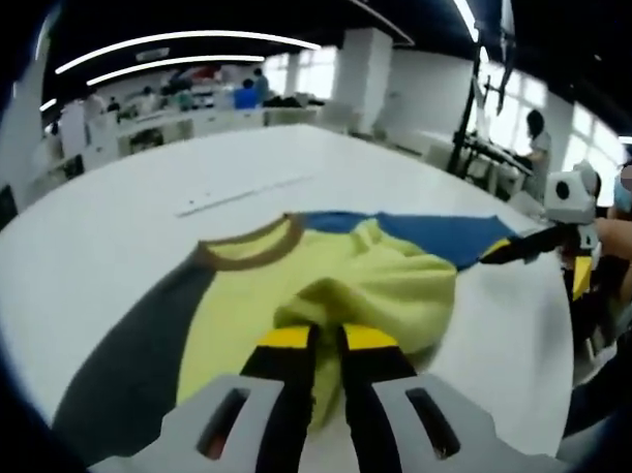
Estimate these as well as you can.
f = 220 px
- From this vantage point, how far off is the white table near (141, 207) in cm? Number only.
= 29
- What margin of depth does point (362, 44) have over point (336, 308) in cm? Number only.
= 276
- In this picture, how far from the camera is the colour-block sweatshirt near (326, 284) in cm? Number only.
= 11
- Is point (242, 75) further away from the camera than point (456, 345)?
= yep
- How much distance separates the camera from point (234, 316) in cm? Number only.
= 16
- What depth would a depth sensor at the camera report for point (494, 135) in cm? Number only.
= 266
- Estimate the distance from the camera to point (426, 353). Measure in cm. Number only.
= 15
